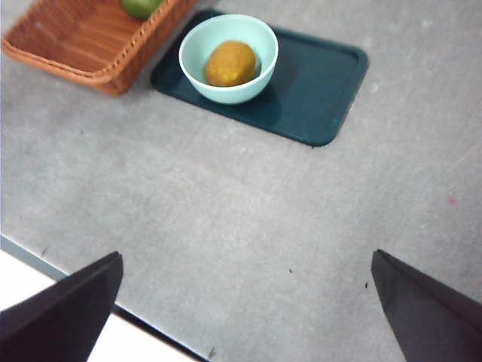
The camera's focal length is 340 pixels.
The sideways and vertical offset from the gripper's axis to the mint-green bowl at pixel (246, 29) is 0.1 cm left and 9.4 cm up.
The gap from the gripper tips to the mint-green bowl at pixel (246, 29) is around 38.8 cm.
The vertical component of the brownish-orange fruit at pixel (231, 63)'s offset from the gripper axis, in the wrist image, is 5.4 cm up.
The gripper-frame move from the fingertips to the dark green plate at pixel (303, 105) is 7.2 cm right, 0.4 cm up and 33.5 cm forward.
